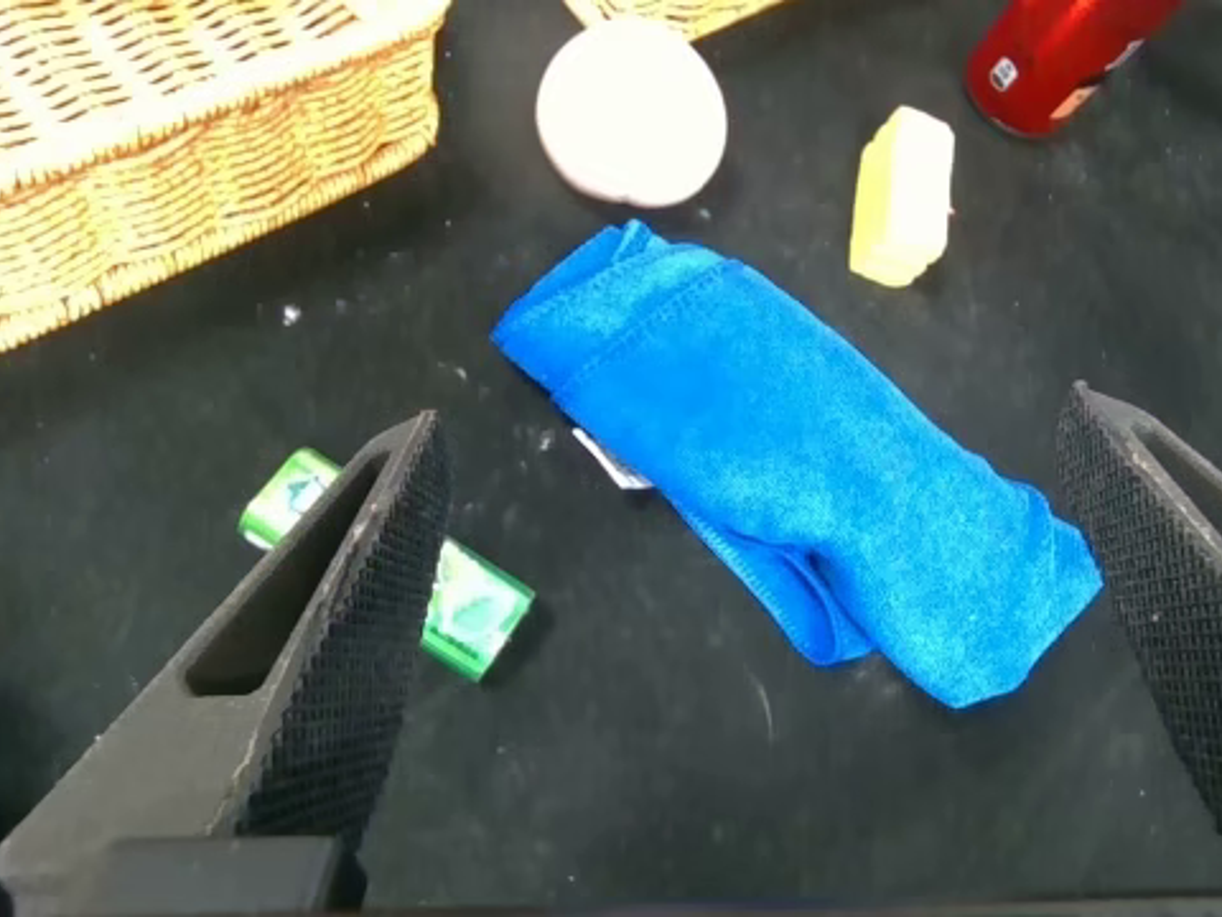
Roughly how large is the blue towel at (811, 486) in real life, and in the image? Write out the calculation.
Physical size ~ 19.6 cm
Endpoints: (546, 276), (1032, 662)
Size in the image = sqrt((1032 - 546)**2 + (662 - 276)**2) = 621 px
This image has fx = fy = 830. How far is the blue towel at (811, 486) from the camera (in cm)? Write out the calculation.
Depth = focal length * physical size / size in the image = 830 * 19.6 / 621 = 26.2 cm
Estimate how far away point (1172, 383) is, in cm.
38.0
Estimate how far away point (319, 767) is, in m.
0.076
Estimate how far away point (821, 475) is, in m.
0.248
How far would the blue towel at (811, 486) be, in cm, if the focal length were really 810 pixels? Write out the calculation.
Depth = focal length * physical size / size in the image = 810 * 19.6 / 621 = 25.6 cm
